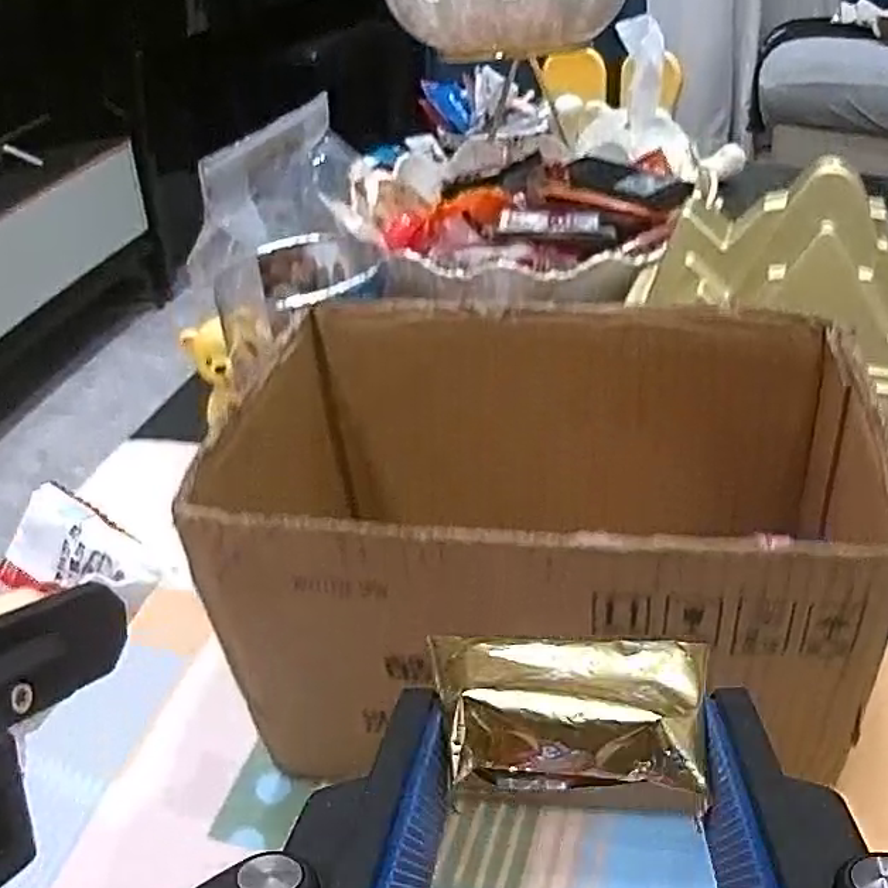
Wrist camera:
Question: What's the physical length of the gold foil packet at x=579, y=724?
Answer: around 3.4 centimeters

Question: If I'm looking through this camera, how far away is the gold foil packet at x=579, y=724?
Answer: around 11.3 centimeters

